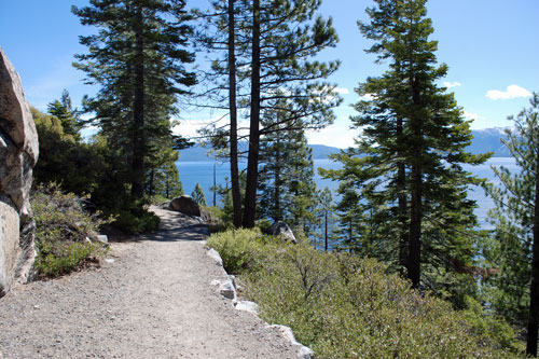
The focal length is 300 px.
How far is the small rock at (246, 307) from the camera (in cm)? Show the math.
Endpoints: (236, 304), (258, 309)
Real size ≈ 38.8 cm
Size in the image = √((258 − 236)² + (309 − 304)²) = 23 px
Distance = focal length × real size / size in the image = 300 × 38.8 / 23 = 506.1 cm
